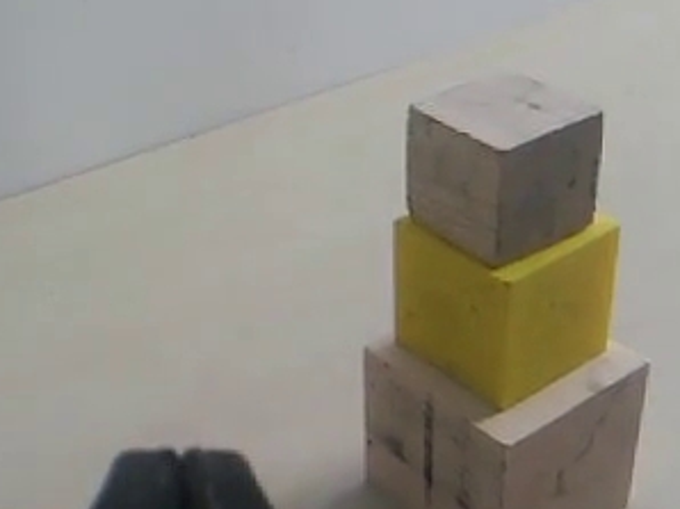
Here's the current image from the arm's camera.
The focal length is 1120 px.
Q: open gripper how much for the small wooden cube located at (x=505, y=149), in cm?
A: ~6.8 cm.
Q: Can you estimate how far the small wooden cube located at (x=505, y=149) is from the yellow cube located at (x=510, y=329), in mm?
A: ~71 mm.
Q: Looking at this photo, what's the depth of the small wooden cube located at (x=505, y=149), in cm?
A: ~38.2 cm.
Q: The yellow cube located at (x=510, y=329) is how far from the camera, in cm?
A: ~41.2 cm.
